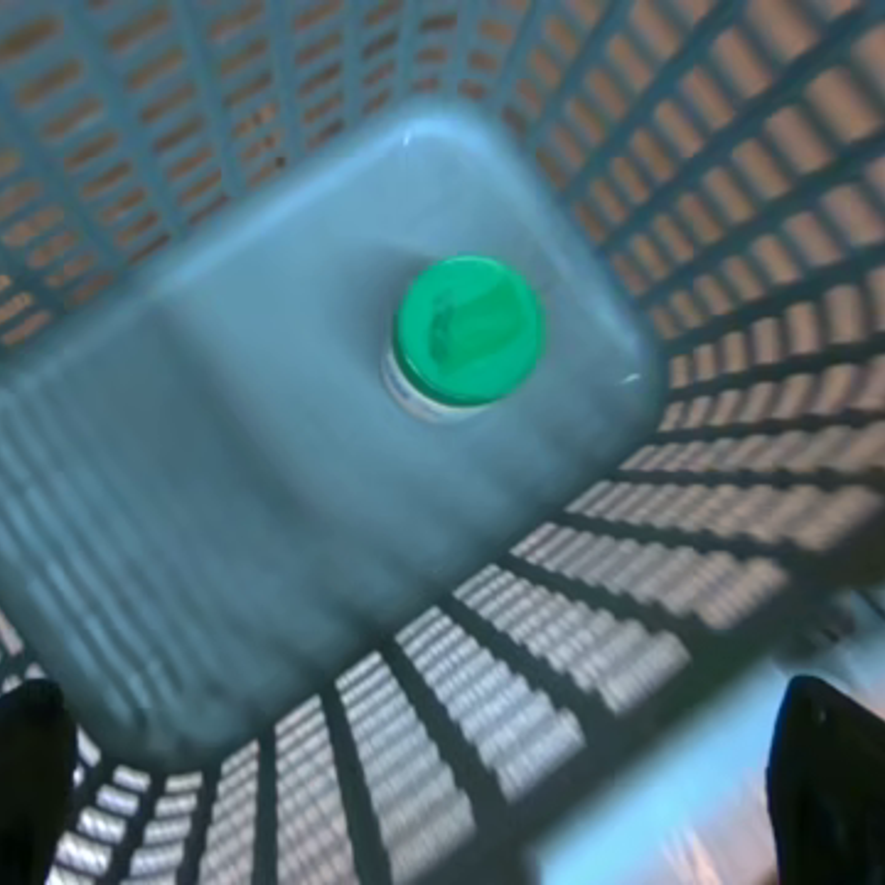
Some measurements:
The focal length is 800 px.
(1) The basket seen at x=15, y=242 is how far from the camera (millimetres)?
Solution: 333 millimetres from the camera.
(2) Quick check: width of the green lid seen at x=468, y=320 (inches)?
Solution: It measures about 2.6 inches.
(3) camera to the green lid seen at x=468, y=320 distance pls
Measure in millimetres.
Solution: About 352 millimetres from the camera.
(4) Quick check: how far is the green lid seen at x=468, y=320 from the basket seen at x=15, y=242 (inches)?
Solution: Looks like 7.7 inches.
